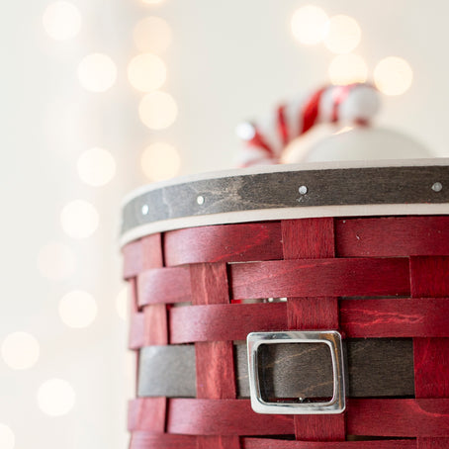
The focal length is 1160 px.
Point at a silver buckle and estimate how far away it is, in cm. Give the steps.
Pixel: (297, 404)
Edge pixels: (247, 361), (345, 383)
Size in the image = sqrt((345 - 247)**2 + (383 - 361)**2) = 100 px
Actual size ~ 3.9 cm
Distance = focal length * actual size / size in the image = 1160 * 3.9 / 100 = 45.2 cm
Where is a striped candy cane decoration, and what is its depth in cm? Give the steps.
Pixel: (304, 120)
Edge pixels: (235, 162), (376, 90)
Size in the image = sqrt((376 - 235)**2 + (162 - 90)**2) = 158 px
Actual size ~ 7.9 cm
Distance = focal length * actual size / size in the image = 1160 * 7.9 / 158 = 58.0 cm
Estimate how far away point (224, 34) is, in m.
0.82
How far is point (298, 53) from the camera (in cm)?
81.4
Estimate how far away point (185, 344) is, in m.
0.48
